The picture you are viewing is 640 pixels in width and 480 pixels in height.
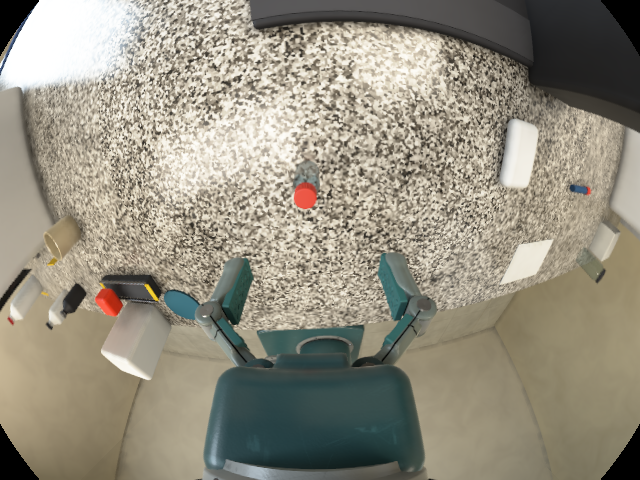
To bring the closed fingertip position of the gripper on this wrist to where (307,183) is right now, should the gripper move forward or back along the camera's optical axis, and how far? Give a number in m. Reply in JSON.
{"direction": "forward", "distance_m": 0.095}

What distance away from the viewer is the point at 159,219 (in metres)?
0.314

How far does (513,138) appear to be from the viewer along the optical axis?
0.736 ft

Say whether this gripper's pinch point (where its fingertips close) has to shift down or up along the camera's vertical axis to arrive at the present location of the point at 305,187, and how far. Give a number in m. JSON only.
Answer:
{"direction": "up", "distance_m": 0.063}

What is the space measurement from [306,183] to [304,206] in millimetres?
24

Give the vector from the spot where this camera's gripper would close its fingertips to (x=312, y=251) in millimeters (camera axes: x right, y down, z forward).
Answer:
(-9, 5, 241)

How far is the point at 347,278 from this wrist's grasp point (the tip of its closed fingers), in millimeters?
288

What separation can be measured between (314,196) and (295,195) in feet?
0.058

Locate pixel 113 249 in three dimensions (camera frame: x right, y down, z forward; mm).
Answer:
(-462, 21, 346)

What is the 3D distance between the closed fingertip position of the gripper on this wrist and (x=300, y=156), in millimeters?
198

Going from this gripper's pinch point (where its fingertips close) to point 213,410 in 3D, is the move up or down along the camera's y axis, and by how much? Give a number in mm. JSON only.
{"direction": "down", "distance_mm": 31}

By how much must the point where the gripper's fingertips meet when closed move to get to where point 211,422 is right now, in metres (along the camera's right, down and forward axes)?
(-0.025, 0.033, -0.080)

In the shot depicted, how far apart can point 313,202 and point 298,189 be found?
1.9 cm

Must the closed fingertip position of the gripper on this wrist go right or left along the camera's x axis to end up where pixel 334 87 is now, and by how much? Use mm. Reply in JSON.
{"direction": "right", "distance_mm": 20}

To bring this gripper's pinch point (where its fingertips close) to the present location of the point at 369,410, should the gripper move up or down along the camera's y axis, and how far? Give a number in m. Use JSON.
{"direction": "down", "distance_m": 0.028}

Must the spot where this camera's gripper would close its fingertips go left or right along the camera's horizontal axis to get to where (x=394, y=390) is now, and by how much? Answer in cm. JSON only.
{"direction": "right", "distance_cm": 2.2}

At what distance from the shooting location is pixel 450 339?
7.611 ft

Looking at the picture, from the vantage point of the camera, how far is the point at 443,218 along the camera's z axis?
33.1 cm

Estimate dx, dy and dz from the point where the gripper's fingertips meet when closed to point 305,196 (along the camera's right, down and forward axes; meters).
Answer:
(-0.011, -0.054, 0.086)

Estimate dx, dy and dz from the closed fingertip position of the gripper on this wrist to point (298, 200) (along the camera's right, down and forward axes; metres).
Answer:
(-0.017, -0.051, 0.088)
